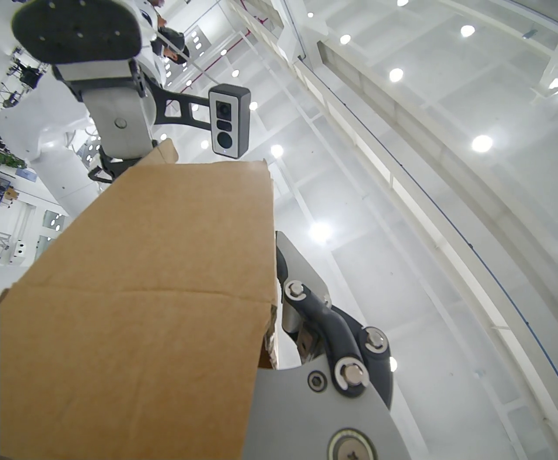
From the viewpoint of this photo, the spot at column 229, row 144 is 0.7 feet away.
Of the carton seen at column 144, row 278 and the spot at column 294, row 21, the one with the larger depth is the spot at column 294, row 21.
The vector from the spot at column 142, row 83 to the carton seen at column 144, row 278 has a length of 0.5 feet.
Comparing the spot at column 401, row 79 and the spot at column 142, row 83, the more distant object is the spot at column 401, row 79.
